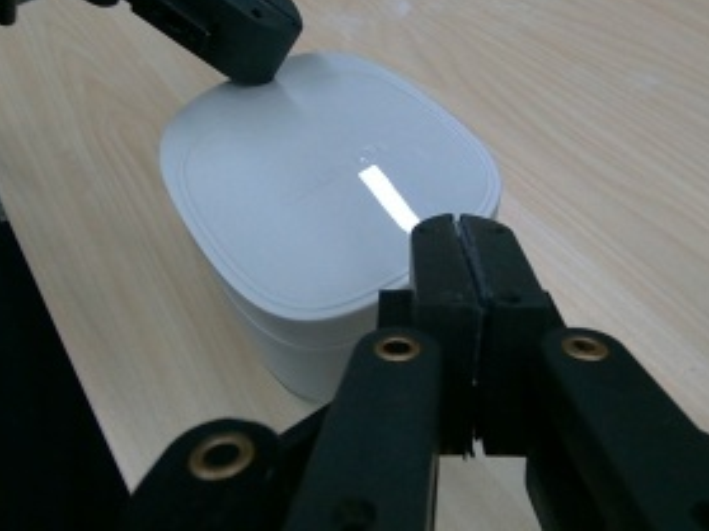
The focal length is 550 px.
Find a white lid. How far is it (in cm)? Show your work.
Location: (275, 146)
Endpoints: (209, 255), (430, 100)
Size in the image = sqrt((430 - 209)**2 + (255 - 100)**2) = 270 px
True size ~ 7.2 cm
Distance from the camera = focal length * true size / size in the image = 550 * 7.2 / 270 = 14.7 cm
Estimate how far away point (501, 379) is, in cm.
7.5
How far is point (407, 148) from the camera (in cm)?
14.4
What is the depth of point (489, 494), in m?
0.199
